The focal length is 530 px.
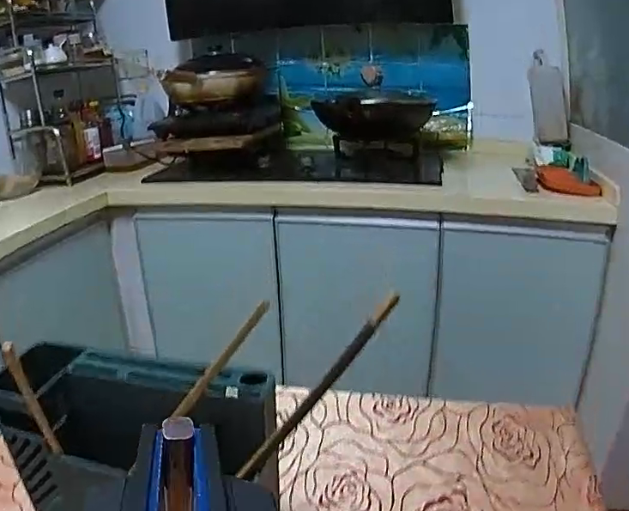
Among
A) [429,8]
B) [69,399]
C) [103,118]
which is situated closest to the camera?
[69,399]

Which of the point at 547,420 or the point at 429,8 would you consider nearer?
the point at 547,420

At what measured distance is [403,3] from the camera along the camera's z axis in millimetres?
1337

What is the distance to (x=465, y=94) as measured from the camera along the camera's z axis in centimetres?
148.9

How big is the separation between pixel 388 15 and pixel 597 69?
0.584 metres

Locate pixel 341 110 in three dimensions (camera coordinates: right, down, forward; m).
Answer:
(0.074, -0.334, 1.200)

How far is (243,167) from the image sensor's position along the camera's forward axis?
1315mm

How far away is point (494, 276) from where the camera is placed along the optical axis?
1086 mm

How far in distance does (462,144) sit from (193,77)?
2.633ft

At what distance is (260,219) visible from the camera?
1174 mm

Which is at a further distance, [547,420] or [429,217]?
[429,217]

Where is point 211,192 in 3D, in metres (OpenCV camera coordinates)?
(-0.231, -0.144, 1.186)

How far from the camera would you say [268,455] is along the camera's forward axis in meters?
0.323

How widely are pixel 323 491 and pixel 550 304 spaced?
812 mm

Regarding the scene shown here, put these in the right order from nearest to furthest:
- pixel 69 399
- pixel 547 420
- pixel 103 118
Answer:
pixel 69 399 → pixel 547 420 → pixel 103 118

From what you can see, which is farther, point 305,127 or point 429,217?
point 305,127

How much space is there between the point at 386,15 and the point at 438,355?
0.902 m

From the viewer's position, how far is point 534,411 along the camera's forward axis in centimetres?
54.8

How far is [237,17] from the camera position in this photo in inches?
56.90

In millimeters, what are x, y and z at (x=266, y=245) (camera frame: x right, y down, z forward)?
(-108, -23, 1192)

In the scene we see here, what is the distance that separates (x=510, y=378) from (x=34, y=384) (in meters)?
1.052

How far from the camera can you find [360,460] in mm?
490

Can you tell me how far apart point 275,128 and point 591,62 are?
2.946 ft
